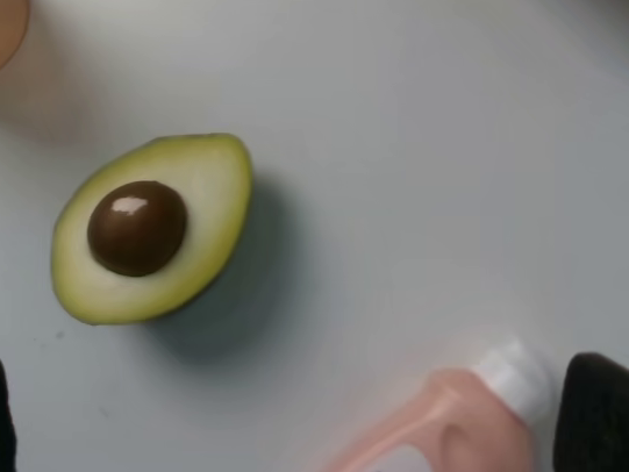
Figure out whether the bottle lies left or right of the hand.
Pretty sure it's right.

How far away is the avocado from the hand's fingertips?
12.6 cm.

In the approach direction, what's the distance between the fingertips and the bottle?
Looks like 9.7 cm.

